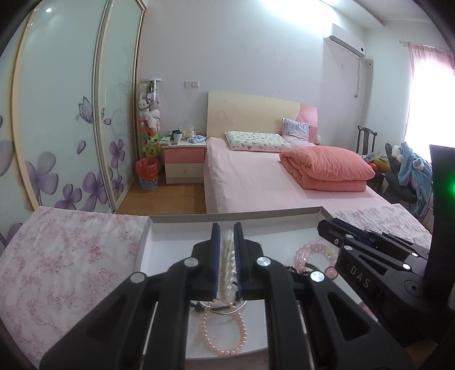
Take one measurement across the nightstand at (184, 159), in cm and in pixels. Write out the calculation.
Real size ≈ 44.5 cm
Endpoints: (184, 142), (185, 183)
Size in the image = sqrt((185 - 184)^2 + (183 - 142)^2) = 41 px
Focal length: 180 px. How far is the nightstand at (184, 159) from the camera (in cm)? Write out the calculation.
Distance = focal length * real size / size in the image = 180 * 44.5 / 41 = 195.4 cm
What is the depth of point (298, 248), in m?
0.26
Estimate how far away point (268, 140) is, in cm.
177.6
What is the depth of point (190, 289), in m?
0.07
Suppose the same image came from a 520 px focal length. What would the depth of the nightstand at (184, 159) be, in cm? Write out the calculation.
Distance = focal length * real size / size in the image = 520 * 44.5 / 41 = 564.4 cm
